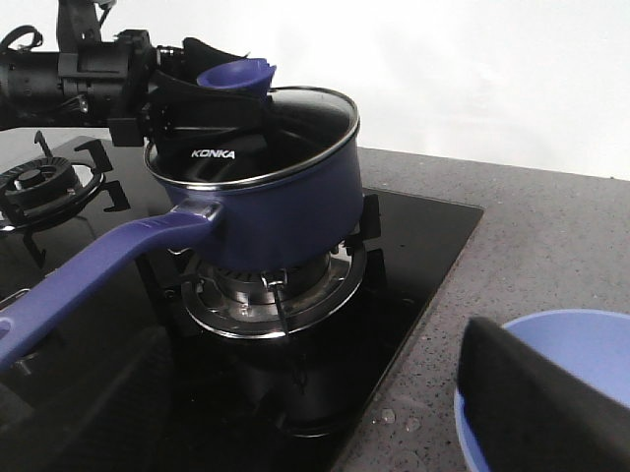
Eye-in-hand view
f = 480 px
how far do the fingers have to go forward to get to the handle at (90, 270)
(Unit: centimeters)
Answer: 14.1 centimeters from the fingertips.
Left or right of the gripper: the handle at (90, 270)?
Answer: I'm going with left.
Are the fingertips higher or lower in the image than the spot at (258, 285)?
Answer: The fingertips are lower in the image.
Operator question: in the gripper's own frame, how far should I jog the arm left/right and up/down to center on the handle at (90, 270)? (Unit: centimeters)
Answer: The gripper should go 12.3 centimeters left and 4.4 centimeters down.
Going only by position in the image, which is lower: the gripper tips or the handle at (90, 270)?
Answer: In the image, the gripper tips appear lower than the handle at (90, 270).
